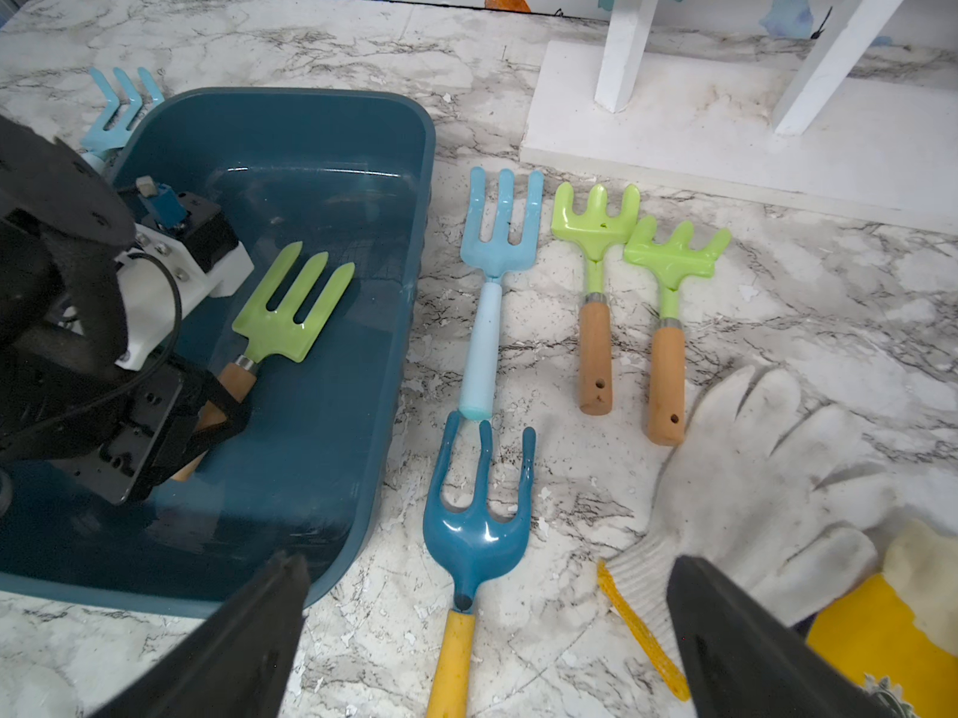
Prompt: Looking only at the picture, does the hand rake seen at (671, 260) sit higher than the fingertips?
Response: Yes.

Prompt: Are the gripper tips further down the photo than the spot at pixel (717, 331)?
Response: Yes.

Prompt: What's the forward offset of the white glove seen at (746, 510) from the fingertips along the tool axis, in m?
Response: 0.130 m.

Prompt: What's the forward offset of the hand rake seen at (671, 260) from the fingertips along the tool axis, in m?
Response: 0.266 m.

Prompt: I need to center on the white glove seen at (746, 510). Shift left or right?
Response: Right.

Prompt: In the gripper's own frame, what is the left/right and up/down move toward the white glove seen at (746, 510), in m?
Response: Right 0.173 m, down 0.111 m.

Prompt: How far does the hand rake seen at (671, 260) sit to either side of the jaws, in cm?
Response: Right 15.7 cm.

